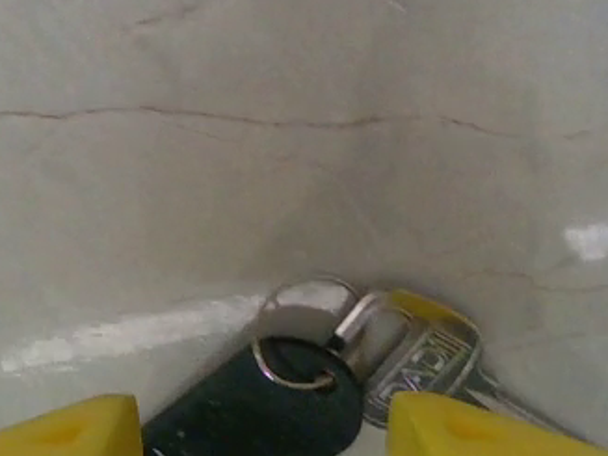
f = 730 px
Is the silver metal blade at pixel (501, 397) the wrong answer to 'which is more to the left in this image, the silver metal blade at pixel (501, 397) or the black-headed key at pixel (250, 432)?'
yes
If the black-headed key at pixel (250, 432) and the silver metal blade at pixel (501, 397) were packed in a box in reverse order from how the photo shows them, which side would the silver metal blade at pixel (501, 397) be on, left or right?
left
